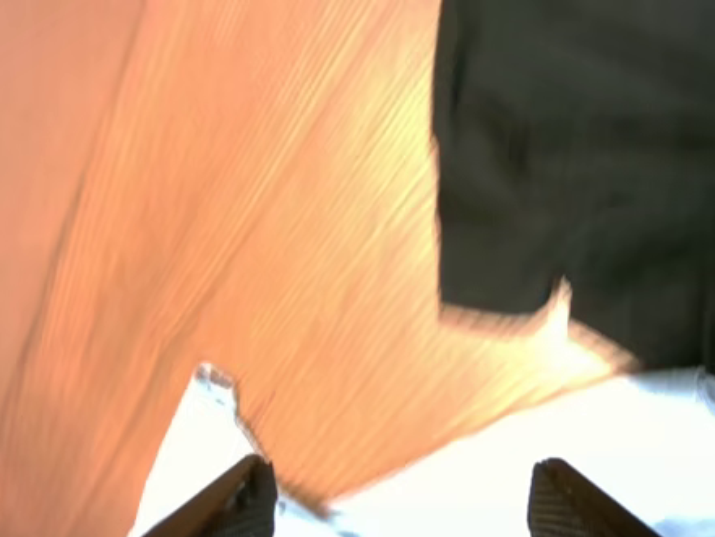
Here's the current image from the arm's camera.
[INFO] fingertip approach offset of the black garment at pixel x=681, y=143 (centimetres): 17.7
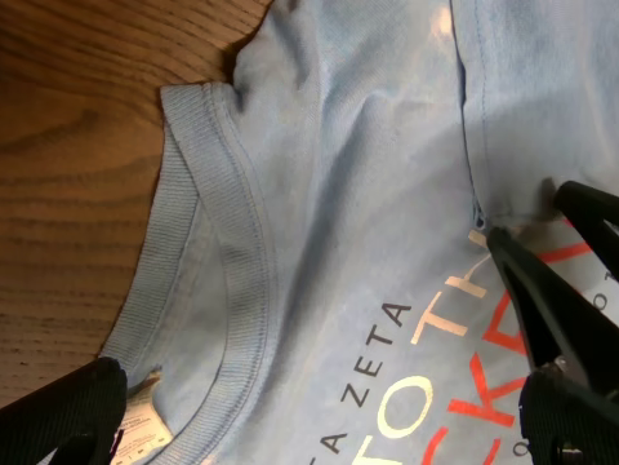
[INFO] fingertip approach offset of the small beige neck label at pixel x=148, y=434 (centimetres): 4.9
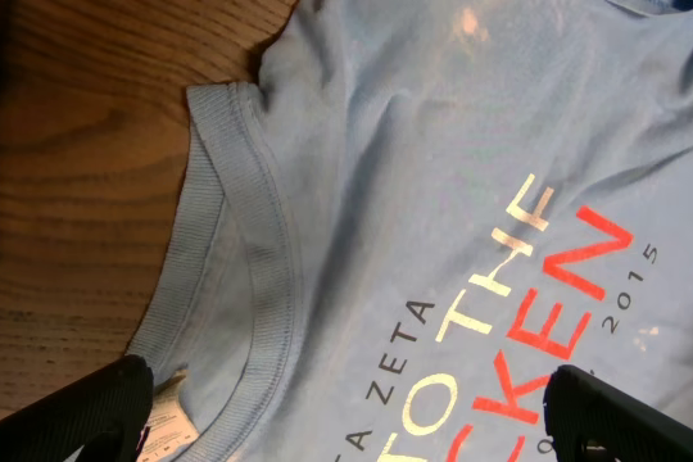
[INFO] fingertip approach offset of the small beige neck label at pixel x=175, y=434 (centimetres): 4.9
